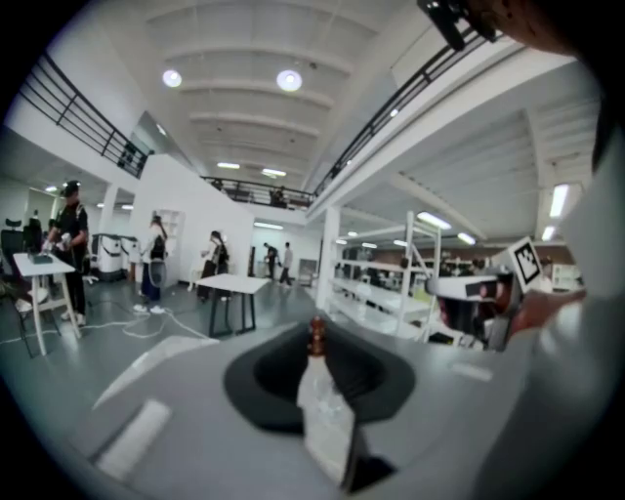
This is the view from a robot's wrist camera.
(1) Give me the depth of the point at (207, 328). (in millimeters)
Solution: Maybe 1602 mm.
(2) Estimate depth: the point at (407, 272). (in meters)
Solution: Somewhere near 1.227 m.
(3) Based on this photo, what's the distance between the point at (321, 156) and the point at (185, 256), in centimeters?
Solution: My estimate is 535.2 cm.
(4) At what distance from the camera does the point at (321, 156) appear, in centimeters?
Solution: Looks like 484.7 cm.
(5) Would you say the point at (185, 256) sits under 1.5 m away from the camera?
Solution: no
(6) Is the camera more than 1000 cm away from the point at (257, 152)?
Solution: no
